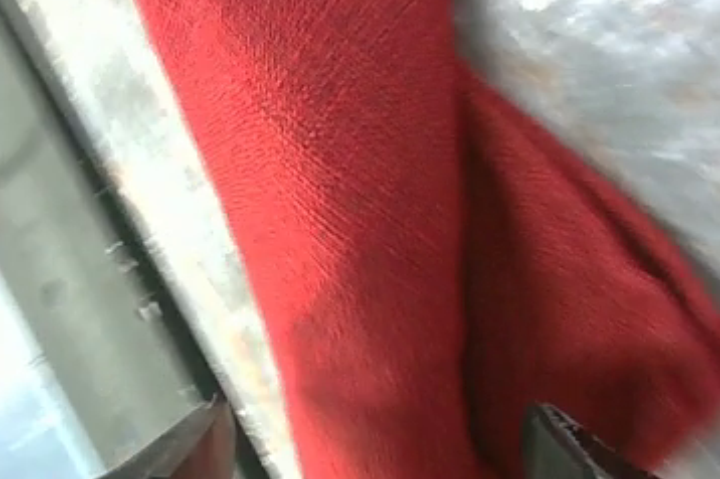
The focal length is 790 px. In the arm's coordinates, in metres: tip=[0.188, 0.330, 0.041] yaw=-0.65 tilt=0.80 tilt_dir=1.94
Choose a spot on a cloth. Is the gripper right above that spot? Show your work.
Cloth: pixel (451, 274)
Where the gripper would land: (376, 421)
Error right in the image ~ 0.003 m
Error up in the image ~ 0.025 m
Image right, in the arm's axes = (cos(yaw), sin(yaw)) = (cos(-0.65), sin(-0.65)) = (0.796, -0.605)
Image up, in the arm's axes = (-sin(yaw), cos(yaw)) = (0.605, 0.796)
Move = error right * image right + error up * image up = 0.003 * (0.796, -0.605) + 0.025 * (0.605, 0.796) = (0.018, 0.018) m
Target = tip + move = (0.188, 0.330) + (0.018, 0.018) = (0.206, 0.348) m
Distance to move = sqrt(0.018**2 + 0.018**2) = 0.025 m
Lined up (within 0.02 m)? 0.025 >= 0.02, so no
